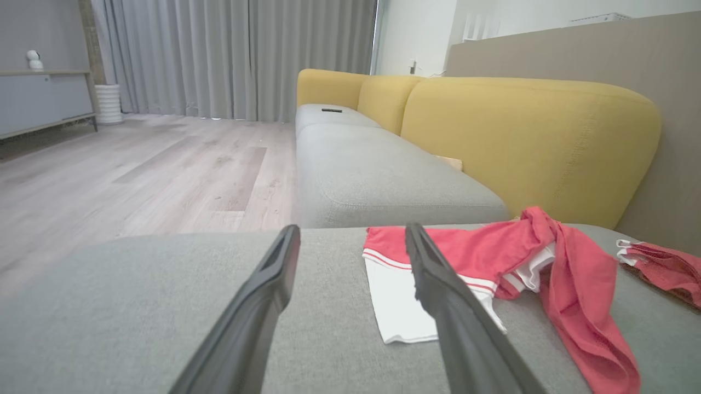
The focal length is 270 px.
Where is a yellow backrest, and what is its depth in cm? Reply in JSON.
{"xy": [553, 140], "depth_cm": 68.4}
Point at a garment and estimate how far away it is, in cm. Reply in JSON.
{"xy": [532, 253], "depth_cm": 30.0}
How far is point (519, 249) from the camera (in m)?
0.31
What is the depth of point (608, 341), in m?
0.24
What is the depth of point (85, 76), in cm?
202.9
